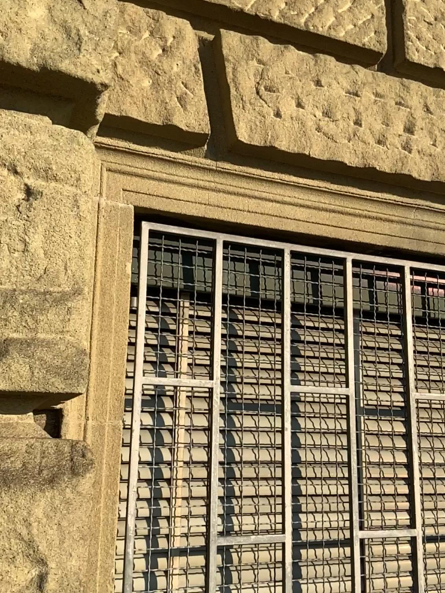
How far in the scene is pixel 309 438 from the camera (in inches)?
64.8

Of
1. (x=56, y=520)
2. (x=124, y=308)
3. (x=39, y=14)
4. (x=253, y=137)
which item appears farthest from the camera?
(x=253, y=137)

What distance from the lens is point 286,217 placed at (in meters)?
1.63

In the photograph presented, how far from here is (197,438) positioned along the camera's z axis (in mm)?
1587

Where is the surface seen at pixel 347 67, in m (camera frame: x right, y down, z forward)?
(0.34, -0.62, 1.71)

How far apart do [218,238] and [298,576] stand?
882mm

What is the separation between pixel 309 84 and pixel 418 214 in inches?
19.0

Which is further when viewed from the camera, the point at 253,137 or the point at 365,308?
the point at 365,308

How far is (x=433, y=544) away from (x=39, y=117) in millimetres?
1542

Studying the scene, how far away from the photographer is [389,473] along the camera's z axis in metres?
1.76

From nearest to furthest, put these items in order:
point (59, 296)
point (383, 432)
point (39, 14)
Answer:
1. point (59, 296)
2. point (39, 14)
3. point (383, 432)

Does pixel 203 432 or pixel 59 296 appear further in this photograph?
pixel 203 432

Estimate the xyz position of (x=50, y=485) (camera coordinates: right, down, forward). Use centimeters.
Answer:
(-23, 26, 85)

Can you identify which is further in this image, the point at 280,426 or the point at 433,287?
the point at 433,287

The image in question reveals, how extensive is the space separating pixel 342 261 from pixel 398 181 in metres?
0.27

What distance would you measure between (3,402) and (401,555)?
4.14ft

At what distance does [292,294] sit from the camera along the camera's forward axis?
1679 millimetres

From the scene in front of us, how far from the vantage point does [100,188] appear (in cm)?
144

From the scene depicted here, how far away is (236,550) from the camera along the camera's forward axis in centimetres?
156

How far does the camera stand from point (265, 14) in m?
1.66

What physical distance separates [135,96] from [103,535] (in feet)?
2.89

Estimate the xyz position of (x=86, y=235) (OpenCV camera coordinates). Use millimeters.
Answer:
(-218, -98, 1009)

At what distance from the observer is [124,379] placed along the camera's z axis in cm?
146
